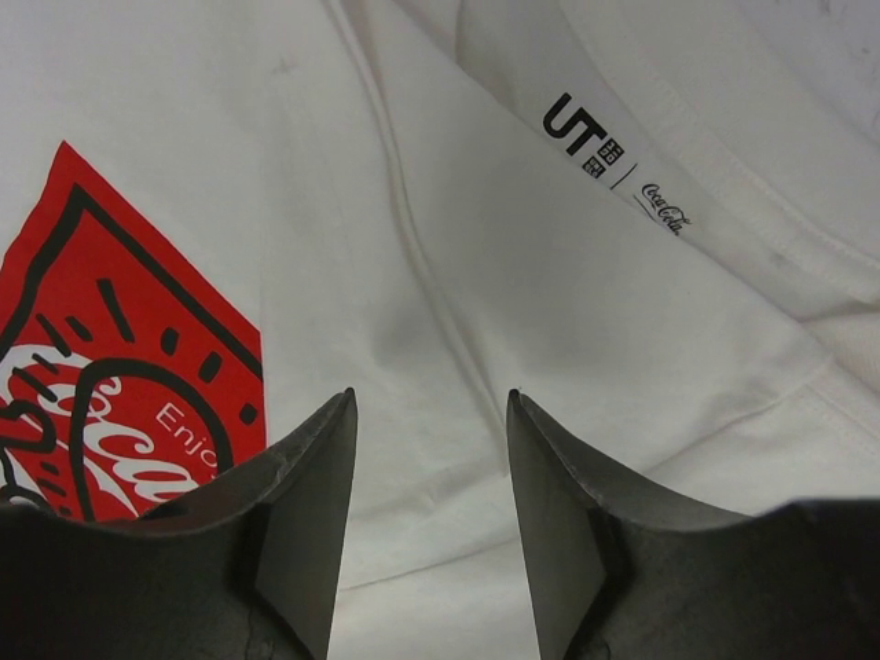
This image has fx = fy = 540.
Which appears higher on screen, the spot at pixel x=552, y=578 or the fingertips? The fingertips.
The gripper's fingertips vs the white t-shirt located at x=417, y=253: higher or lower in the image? Lower.
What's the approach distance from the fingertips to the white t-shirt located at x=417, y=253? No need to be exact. 0.04m.
